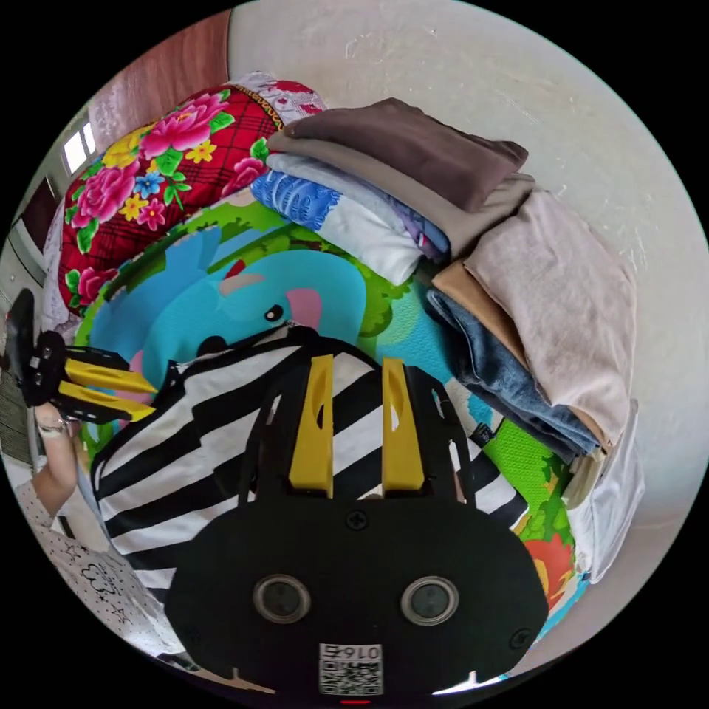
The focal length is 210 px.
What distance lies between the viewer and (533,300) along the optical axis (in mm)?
173

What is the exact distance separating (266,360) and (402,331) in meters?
0.191

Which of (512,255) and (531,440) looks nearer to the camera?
(512,255)

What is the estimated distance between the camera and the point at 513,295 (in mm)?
177

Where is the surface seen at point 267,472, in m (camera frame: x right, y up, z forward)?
(-0.029, -0.037, 0.060)

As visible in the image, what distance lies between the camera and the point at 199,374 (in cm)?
23.2

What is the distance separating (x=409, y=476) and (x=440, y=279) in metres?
0.217

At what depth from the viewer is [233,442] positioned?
209mm

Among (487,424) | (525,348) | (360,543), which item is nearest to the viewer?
(360,543)

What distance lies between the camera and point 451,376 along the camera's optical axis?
27.9cm

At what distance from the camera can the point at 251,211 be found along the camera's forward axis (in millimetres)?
379

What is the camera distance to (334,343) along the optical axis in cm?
27.0

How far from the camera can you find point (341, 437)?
9.15 inches

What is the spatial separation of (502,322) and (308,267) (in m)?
0.298

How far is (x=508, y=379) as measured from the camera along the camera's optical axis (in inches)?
7.70

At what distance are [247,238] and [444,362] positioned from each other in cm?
43.0

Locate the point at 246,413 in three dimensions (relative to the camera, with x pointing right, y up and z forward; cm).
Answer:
(-13.1, -6.4, 22.5)

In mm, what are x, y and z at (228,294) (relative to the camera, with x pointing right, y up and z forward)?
(-210, 109, 298)

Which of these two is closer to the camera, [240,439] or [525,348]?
[525,348]

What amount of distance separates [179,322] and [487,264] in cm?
45.3

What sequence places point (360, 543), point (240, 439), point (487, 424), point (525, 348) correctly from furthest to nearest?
point (487, 424), point (240, 439), point (525, 348), point (360, 543)

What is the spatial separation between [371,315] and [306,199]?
0.244 metres

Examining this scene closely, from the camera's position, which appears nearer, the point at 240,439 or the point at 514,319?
the point at 514,319
